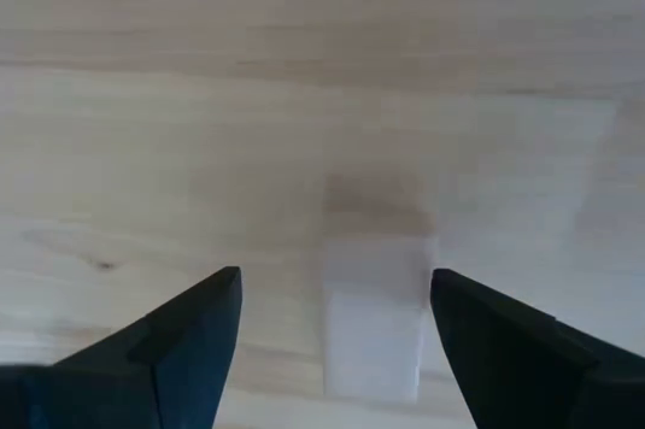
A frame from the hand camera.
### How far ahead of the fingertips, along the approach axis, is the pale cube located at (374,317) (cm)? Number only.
0.8

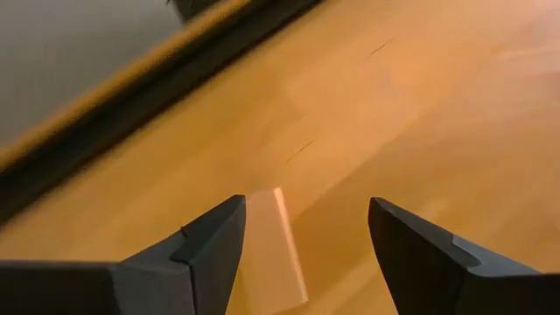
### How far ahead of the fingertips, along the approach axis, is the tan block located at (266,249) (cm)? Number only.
4.5

